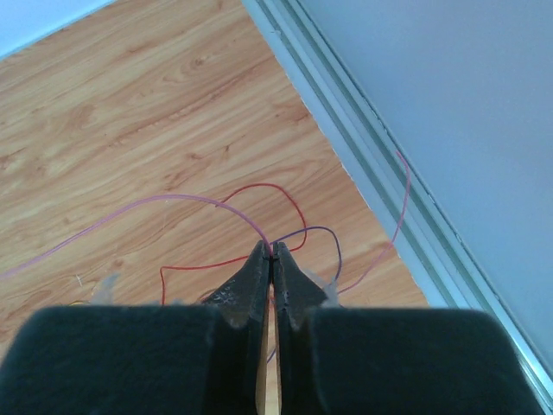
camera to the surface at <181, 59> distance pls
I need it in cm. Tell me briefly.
42 centimeters.
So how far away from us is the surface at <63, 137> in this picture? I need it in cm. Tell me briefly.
Around 41 centimeters.
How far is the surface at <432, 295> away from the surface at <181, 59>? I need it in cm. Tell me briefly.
~39 centimeters
